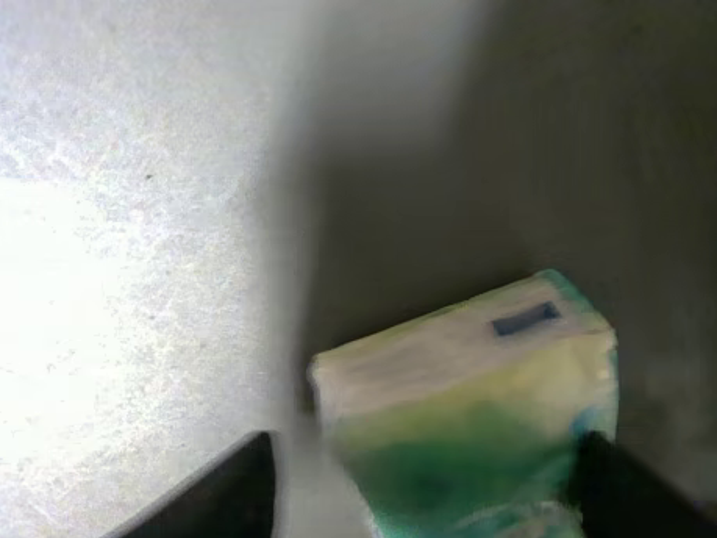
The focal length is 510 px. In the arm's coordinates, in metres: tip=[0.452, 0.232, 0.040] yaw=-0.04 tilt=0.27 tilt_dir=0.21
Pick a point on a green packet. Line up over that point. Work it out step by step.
Green packet: pixel (466, 396)
Spot straight below the gripper: (417, 461)
Offset right in the picture ≈ 0.004 m
Offset up in the picture ≈ 0.021 m
Picture right, in the arm's axes = (cos(yaw), sin(yaw)) = (cos(-0.04), sin(-0.04)) = (0.999, -0.040)
Picture up, in the arm's axes = (-sin(yaw), cos(yaw)) = (0.040, 0.999)
Move = offset right · picture right + offset up · picture up = 0.004 · (0.999, -0.040) + 0.021 · (0.040, 0.999) = (0.005, 0.021) m
Goal = tip + move = (0.452, 0.232) + (0.005, 0.021) = (0.457, 0.253) m
Distance to move = √(0.005² + 0.021²) = 0.022 m
Already lined up (within 0.02 m)? 0.022 ≥ 0.02, so no
